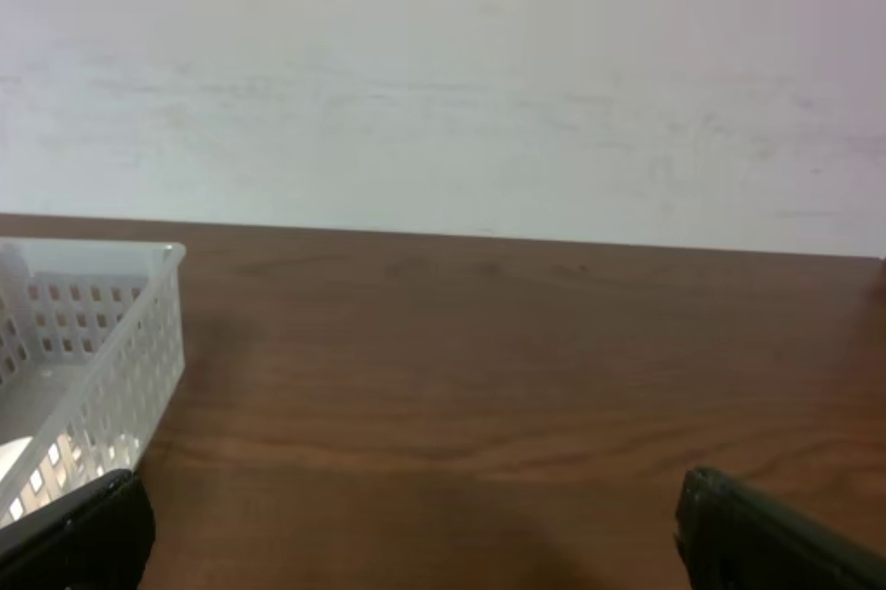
Looking at the image, how far left or right of the fingertips is the white basket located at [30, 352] (millimeters)? Answer in a sentence. The left/right displacement of the white basket relative to the tool tip is 258 mm to the left.
How far in front of the end effector tip, along its axis, is the white basket (millimeters)? Answer in a sentence. The approach-axis offset between the TCP and the white basket is 262 mm.
